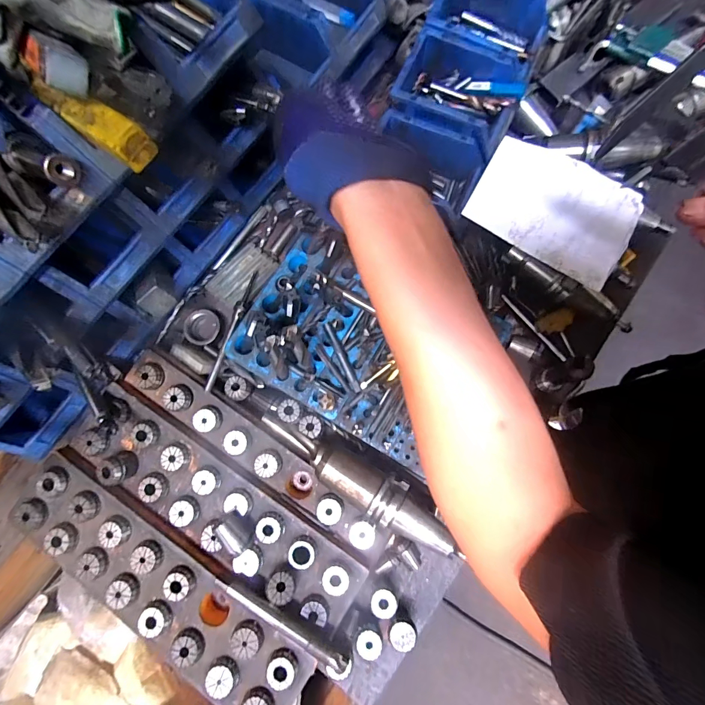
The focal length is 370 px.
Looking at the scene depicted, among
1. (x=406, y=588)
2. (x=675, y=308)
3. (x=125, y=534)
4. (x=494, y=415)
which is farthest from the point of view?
(x=675, y=308)

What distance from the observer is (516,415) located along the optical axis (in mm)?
227

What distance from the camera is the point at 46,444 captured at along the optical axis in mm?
456

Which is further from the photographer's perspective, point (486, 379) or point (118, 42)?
point (118, 42)

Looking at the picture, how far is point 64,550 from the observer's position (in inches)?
15.37

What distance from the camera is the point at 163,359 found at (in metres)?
0.46

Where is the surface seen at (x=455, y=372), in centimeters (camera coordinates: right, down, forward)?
(6.3, 1.2, 22.8)

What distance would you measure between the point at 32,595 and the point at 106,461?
56.4 centimetres

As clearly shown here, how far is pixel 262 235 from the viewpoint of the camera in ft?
1.79

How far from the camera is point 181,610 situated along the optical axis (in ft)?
1.27

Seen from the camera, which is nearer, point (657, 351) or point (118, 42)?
point (118, 42)

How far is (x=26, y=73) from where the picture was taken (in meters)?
0.29

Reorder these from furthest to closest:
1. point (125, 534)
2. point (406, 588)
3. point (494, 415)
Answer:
point (406, 588)
point (125, 534)
point (494, 415)

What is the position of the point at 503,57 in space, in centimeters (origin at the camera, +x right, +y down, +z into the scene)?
(18.2, -35.6, 44.5)

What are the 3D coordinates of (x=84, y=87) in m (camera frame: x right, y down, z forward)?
(-0.194, -0.191, 0.266)

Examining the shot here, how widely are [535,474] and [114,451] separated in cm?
44.3

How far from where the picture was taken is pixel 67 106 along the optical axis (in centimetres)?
28.5

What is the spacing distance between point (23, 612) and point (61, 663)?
11.5 cm

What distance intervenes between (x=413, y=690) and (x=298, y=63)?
63.15 inches

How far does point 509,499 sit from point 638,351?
1.52m

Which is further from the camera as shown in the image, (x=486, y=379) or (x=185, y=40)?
(x=185, y=40)

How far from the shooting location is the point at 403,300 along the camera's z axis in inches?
9.04

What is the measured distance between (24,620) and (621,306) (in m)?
1.09
